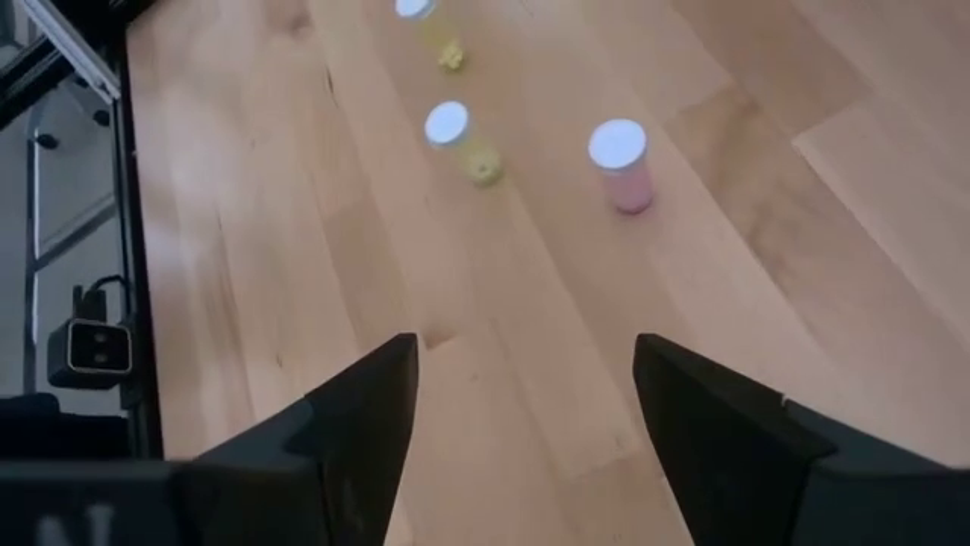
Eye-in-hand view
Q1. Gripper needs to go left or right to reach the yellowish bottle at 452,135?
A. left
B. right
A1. A.

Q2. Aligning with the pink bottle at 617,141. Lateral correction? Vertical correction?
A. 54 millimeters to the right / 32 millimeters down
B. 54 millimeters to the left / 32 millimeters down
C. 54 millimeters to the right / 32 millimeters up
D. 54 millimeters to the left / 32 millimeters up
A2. C.

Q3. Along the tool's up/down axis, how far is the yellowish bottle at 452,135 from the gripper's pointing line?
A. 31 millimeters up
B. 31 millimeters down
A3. A.

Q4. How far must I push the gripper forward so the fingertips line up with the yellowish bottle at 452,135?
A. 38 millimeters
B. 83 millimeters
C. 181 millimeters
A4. C.

